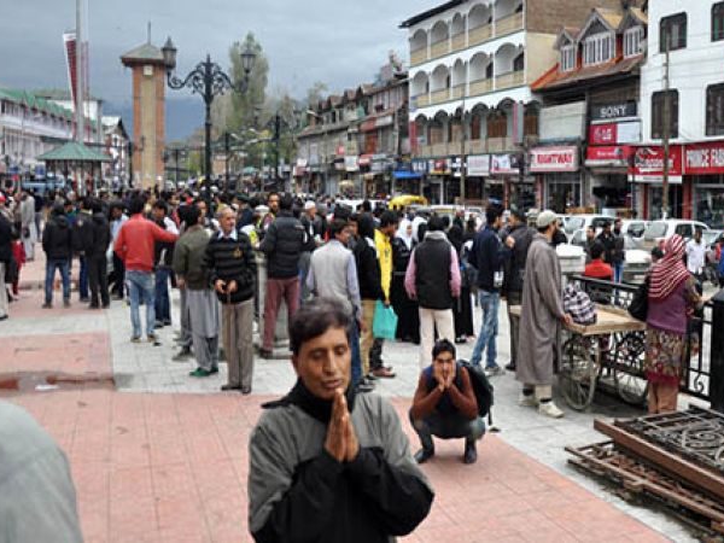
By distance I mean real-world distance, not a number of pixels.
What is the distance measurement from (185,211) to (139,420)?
260 centimetres

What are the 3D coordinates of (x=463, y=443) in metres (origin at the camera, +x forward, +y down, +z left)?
(6.74, 1.45, -0.86)

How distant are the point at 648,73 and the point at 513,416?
2960 cm

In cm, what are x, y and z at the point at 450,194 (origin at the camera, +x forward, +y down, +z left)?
(5291, -508, -588)

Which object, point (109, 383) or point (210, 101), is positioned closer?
point (109, 383)

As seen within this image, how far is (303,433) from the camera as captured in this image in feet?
7.92

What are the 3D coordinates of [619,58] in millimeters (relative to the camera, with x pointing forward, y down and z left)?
(36224, -9699, -11732)

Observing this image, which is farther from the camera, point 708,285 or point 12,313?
point 708,285

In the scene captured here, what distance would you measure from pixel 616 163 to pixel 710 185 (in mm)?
4837

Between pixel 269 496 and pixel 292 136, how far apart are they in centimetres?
7006

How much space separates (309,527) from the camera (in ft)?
7.37

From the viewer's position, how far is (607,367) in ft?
26.1

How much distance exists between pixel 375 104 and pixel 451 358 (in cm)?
6406

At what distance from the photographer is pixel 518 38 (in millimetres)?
43588

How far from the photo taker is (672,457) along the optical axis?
5.29 meters

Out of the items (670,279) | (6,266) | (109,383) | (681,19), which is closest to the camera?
(670,279)

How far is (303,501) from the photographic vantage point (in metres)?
2.25

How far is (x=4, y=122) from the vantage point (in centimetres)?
7586

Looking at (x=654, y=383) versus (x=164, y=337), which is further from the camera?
(x=164, y=337)

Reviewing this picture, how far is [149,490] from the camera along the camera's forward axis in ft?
18.6

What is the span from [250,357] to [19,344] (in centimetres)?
453

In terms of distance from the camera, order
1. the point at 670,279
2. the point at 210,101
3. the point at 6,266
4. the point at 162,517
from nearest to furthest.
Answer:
1. the point at 162,517
2. the point at 670,279
3. the point at 6,266
4. the point at 210,101

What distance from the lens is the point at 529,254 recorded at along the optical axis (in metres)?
7.54
